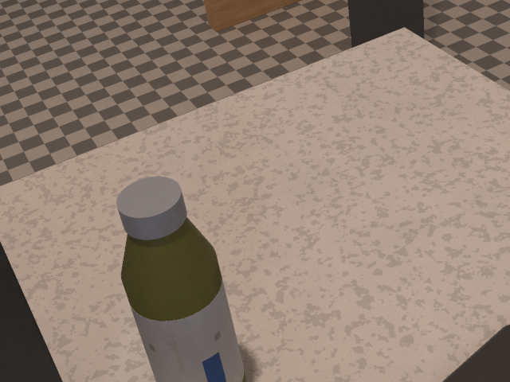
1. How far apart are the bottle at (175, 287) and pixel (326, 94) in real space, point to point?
34.3 cm
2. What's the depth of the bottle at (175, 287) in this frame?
39.2 cm
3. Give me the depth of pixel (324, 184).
60.3 cm
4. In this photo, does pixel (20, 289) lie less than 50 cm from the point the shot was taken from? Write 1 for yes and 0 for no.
1
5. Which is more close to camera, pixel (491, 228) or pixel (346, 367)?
Pixel (346, 367)
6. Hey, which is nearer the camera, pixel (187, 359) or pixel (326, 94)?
Pixel (187, 359)
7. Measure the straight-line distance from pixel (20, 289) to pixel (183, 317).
7.7 cm
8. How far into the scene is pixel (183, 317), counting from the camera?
40.1 cm
